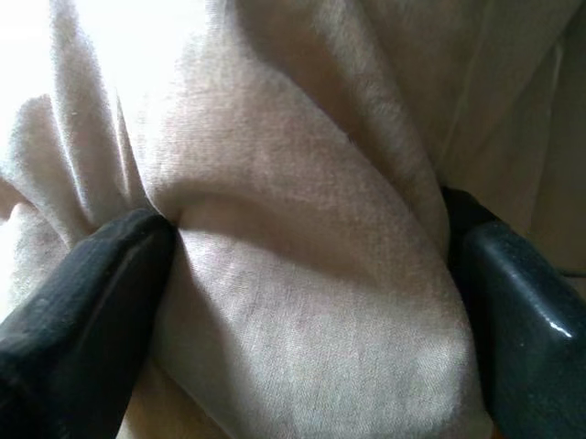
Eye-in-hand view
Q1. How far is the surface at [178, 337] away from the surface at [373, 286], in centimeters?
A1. 4.5

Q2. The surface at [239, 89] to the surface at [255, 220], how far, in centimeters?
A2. 2.5

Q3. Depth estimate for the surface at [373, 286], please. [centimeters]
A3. 6.7

